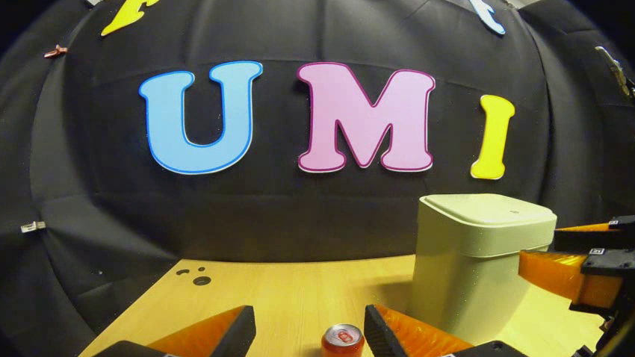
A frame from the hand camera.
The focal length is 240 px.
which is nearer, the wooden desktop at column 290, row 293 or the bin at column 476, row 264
The bin.
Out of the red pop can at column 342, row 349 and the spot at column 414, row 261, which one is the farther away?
The spot at column 414, row 261.
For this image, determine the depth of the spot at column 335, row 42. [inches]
~21.2 inches.
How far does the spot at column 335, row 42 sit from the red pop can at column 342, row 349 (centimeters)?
~72.8 centimeters.
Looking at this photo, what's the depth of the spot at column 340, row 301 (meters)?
~0.487 meters.
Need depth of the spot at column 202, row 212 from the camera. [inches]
~23.8 inches.
